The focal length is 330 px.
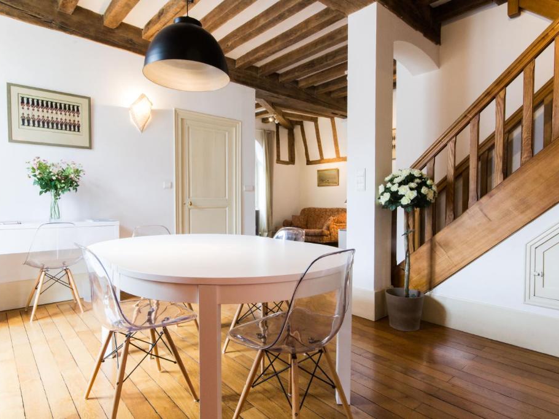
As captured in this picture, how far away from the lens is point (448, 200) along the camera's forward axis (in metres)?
2.86

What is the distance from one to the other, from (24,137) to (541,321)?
460 cm

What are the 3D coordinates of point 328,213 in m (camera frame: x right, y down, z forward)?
(1.25, 0.11, 8.35)

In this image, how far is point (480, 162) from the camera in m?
3.34

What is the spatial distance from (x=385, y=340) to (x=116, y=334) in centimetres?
197

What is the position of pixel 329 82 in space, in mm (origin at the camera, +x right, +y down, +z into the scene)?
(838, -2148, 5550)

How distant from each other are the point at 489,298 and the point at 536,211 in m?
0.74

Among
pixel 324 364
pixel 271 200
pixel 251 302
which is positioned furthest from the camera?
pixel 271 200

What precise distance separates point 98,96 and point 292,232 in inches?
108

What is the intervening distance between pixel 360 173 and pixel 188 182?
238 centimetres

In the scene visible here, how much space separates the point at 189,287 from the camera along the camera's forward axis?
122cm

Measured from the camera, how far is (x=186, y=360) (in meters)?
2.15

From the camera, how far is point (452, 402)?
1.73 m

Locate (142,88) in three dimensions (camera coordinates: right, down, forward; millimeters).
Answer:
(-1636, -1445, 3876)

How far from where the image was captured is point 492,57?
3.40m

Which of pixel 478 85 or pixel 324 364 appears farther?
pixel 478 85

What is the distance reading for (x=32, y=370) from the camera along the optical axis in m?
2.01

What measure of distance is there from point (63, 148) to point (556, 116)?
14.0 ft

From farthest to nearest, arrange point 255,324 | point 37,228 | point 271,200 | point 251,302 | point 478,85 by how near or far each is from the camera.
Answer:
point 271,200
point 478,85
point 37,228
point 255,324
point 251,302

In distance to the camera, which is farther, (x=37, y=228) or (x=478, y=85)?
(x=478, y=85)

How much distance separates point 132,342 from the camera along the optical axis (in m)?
2.49

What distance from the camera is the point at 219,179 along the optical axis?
469 cm

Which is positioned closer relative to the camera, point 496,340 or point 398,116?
point 496,340
